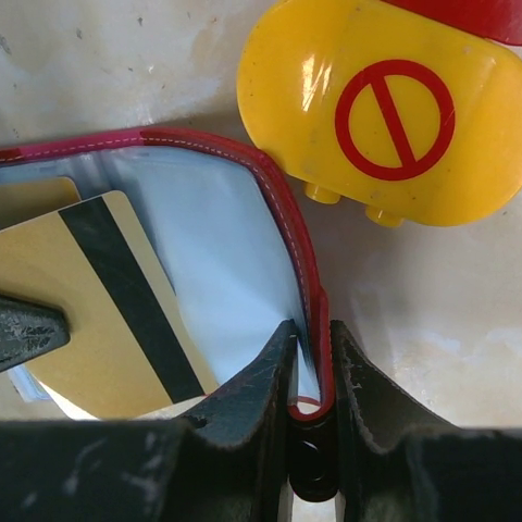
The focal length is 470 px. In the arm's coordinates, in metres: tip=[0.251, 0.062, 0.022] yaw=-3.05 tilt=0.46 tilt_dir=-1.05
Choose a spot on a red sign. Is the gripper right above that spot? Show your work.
Red sign: pixel (370, 76)
Spot straight below the gripper: (322, 311)
Error right in the picture ≈ 0.016 m
Error up in the picture ≈ 0.076 m
Picture right, in the arm's axes = (cos(yaw), sin(yaw)) = (cos(-3.05), sin(-3.05)) = (-0.996, -0.091)
Picture up, in the arm's axes = (-sin(yaw), cos(yaw)) = (0.091, -0.996)
Move = error right × picture right + error up × picture up = 0.016 × (-0.996, -0.091) + 0.076 × (0.091, -0.996) = (-0.009, -0.077) m
New position = tip + move = (0.251, 0.062) + (-0.009, -0.077) = (0.242, -0.015) m
Length of the move = √((-0.009)² + (-0.077)²) = 0.078 m
Lined up (within 0.02 m)? 0.078 ≥ 0.02, so no
